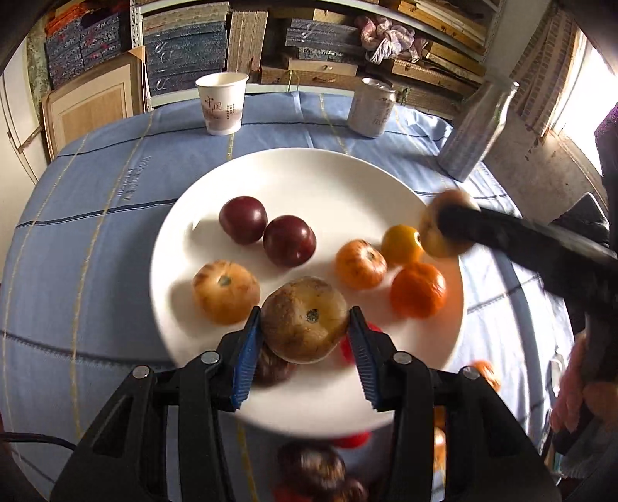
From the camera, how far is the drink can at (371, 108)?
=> Its depth is about 29.8 cm.
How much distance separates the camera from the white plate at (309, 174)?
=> 24.1 cm.
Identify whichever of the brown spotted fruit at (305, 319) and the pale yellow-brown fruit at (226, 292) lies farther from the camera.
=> The pale yellow-brown fruit is further.
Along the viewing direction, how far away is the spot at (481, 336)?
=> 18.8 cm from the camera.
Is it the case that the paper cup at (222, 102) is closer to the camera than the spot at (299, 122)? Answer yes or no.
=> yes
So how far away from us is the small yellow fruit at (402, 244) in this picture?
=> 18.1 cm, roughly.
